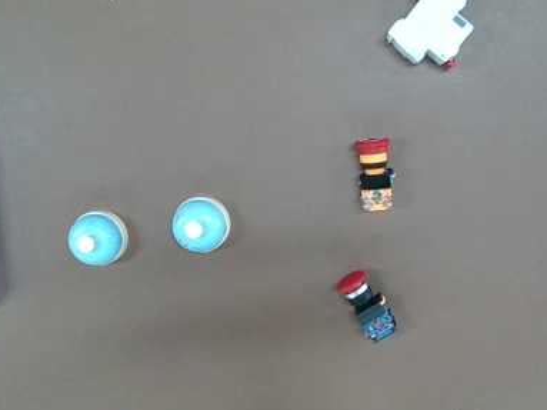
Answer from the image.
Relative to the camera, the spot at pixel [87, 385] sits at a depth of 28.0 in.
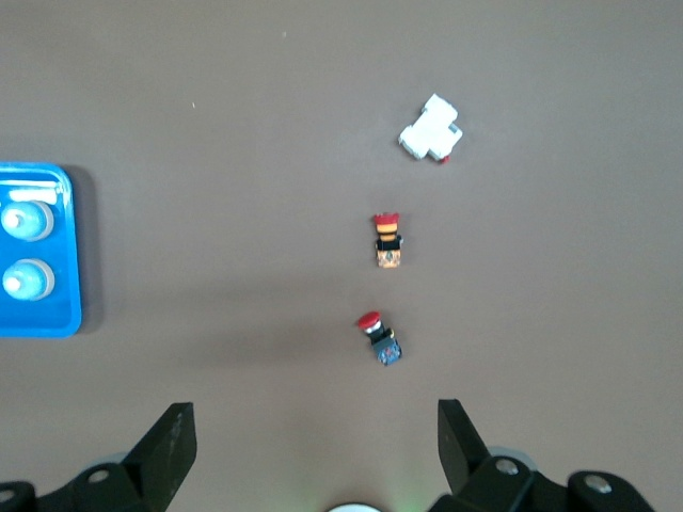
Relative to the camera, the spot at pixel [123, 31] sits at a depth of 23.4 in.
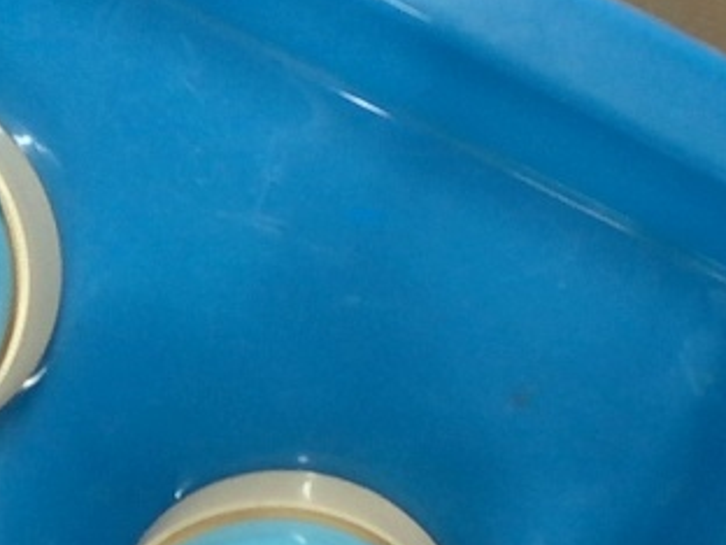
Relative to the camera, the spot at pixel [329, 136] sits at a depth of 5.8 in.
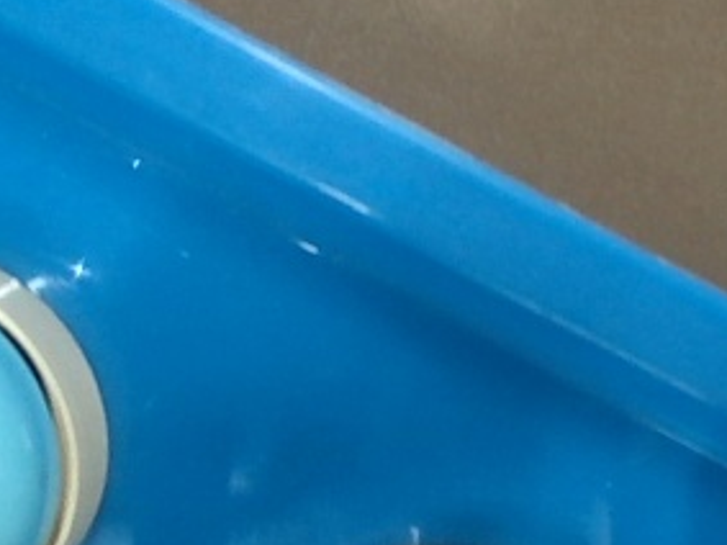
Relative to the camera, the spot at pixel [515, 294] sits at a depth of 5.3 in.
